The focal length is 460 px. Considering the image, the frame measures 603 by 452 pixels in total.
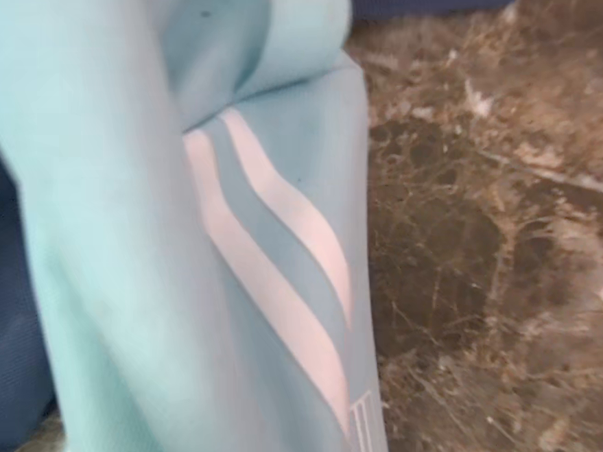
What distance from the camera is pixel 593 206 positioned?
0.161 m

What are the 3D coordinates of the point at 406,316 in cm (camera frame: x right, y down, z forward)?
(3.7, 3.0, 16.5)

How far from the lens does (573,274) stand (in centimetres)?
16.1

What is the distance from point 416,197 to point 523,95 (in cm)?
5.0

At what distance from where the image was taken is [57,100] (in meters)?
0.064

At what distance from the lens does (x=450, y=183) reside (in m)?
0.164

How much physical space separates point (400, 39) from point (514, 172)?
6.0 cm

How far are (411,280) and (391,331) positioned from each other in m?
0.018

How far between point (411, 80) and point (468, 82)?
0.020 m

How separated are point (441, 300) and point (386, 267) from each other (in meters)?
0.022

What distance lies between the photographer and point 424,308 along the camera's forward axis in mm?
164

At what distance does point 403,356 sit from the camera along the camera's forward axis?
16.4 cm

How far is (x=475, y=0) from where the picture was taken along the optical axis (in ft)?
0.539

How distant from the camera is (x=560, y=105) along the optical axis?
6.39 inches

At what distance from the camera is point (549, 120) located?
16.2 centimetres

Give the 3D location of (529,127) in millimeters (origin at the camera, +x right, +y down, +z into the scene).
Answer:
(80, -32, 163)

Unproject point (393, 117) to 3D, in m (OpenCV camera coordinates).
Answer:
(0.033, -0.037, 0.166)

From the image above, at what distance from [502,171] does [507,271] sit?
33 mm
